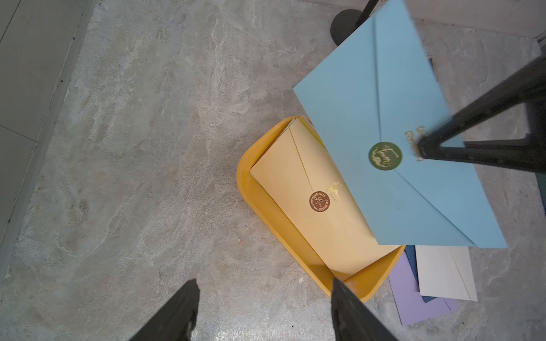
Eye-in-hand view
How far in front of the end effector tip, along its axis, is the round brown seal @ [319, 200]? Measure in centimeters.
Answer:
The round brown seal @ [319, 200] is 17.9 centimeters ahead.
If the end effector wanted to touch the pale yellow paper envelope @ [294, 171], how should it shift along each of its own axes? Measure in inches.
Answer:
Measured from the fingertips in the end effector's frame, the pale yellow paper envelope @ [294, 171] lies 1.7 inches right, 1.4 inches down and 8.0 inches forward.
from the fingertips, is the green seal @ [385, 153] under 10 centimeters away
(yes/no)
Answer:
no
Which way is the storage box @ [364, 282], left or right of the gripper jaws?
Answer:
Pretty sure it's right.
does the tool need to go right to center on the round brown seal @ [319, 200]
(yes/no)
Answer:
yes
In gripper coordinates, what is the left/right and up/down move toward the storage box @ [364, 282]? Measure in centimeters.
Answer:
To line the gripper up with the storage box @ [364, 282] in its own frame, it should move 13.6 centimeters right and 15.0 centimeters down.
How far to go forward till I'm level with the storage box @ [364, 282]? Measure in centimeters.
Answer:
Still 11.1 centimeters.
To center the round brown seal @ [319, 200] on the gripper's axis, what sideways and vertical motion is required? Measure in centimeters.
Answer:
The sideways and vertical offset from the gripper's axis to the round brown seal @ [319, 200] is 8.1 centimeters right and 7.1 centimeters down.
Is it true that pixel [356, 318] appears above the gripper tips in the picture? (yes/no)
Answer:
No.
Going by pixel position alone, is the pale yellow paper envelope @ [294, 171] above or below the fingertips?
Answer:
In the picture, the pale yellow paper envelope @ [294, 171] is above the fingertips.
